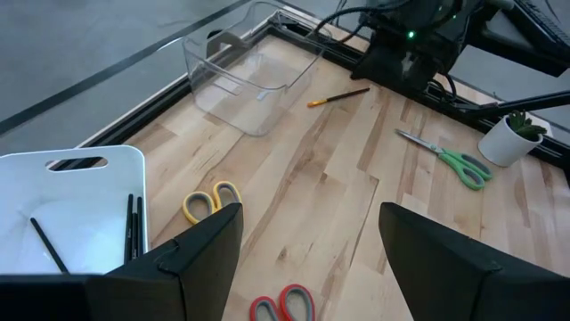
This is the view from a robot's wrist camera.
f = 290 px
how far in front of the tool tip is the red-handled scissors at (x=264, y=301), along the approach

15.0 cm

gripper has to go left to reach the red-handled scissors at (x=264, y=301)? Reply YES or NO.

YES

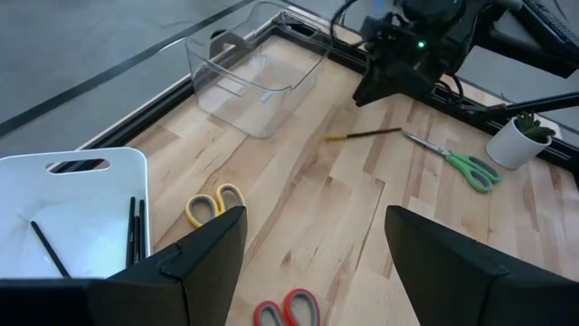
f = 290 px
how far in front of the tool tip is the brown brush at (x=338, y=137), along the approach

40.9 cm

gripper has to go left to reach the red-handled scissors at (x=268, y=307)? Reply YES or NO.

YES

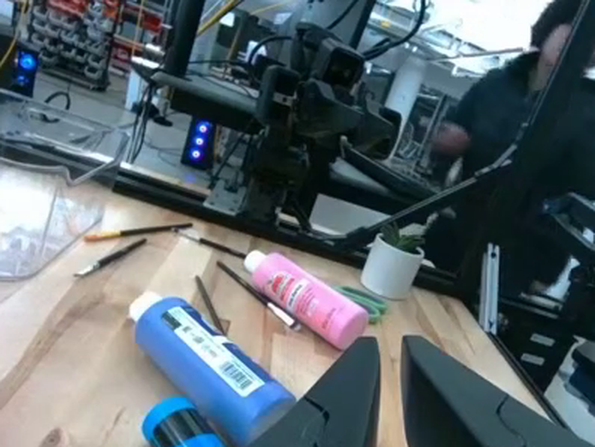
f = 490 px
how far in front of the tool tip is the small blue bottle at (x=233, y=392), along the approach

17.3 cm

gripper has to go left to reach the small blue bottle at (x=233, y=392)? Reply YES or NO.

YES

